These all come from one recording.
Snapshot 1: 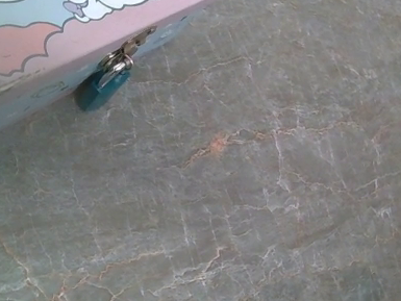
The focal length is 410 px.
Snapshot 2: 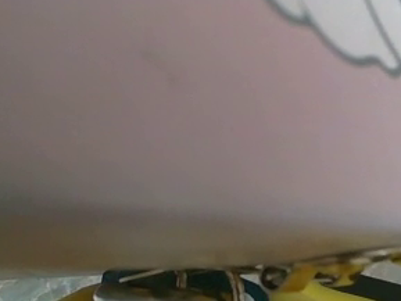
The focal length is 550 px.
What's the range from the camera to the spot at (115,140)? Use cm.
4.0 centimeters.
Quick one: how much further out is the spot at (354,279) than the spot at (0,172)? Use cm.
9.5 centimeters.
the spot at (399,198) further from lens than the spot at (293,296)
No.
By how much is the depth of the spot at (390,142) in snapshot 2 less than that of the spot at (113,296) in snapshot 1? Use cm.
14.9 centimeters.
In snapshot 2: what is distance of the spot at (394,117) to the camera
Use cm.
6.9 centimeters.
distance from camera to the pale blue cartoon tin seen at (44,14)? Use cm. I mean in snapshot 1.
15.8 centimeters.
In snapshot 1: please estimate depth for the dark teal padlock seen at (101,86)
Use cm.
21.8 centimeters.
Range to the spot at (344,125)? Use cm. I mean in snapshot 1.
39.1 centimeters.
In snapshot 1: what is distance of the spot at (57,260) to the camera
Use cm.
20.6 centimeters.
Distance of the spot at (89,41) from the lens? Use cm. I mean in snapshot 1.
16.6 centimeters.
